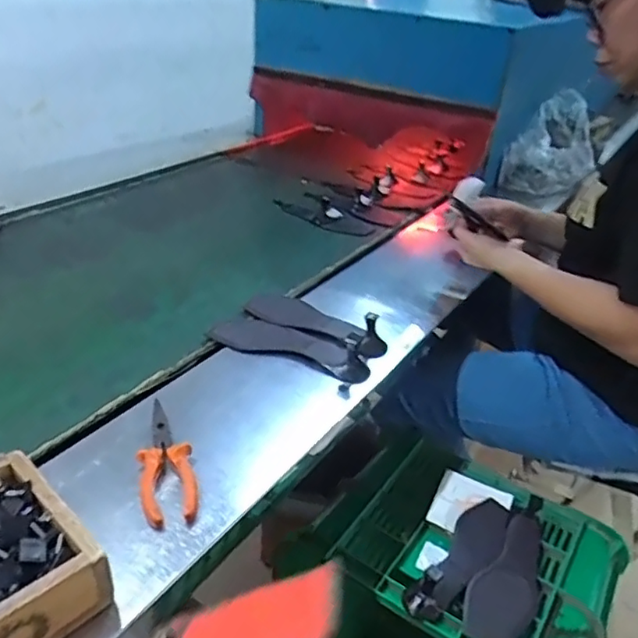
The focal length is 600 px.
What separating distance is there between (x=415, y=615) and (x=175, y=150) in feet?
3.980

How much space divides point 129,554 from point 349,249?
2.357 ft

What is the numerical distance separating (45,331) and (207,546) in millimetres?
403

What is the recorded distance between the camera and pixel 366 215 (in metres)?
1.209

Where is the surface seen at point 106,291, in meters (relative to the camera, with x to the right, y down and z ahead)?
(-0.311, -0.041, 0.876)

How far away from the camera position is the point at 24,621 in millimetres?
411

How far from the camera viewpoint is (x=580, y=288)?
776mm

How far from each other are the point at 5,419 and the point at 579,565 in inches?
31.37

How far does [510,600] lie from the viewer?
73.5 centimetres

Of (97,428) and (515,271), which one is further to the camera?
(515,271)

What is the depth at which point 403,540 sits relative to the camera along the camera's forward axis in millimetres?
791

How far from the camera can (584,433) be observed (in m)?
0.857

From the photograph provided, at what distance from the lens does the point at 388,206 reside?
128.7 cm

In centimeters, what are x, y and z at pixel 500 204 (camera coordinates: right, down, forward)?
(31.1, -19.6, 102.2)

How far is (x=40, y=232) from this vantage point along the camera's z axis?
106.9cm

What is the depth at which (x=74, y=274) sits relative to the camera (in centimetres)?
89.7

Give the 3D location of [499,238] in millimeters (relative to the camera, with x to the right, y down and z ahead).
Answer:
(269, -120, 889)

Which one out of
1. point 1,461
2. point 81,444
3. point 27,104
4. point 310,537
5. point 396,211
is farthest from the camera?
point 27,104

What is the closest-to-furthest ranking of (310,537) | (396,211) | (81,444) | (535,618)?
(81,444) → (535,618) → (310,537) → (396,211)

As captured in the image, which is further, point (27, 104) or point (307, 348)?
point (27, 104)

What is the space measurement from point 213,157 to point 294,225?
1.381 feet

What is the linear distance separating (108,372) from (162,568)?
11.69 inches

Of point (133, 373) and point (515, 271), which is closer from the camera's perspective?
point (133, 373)
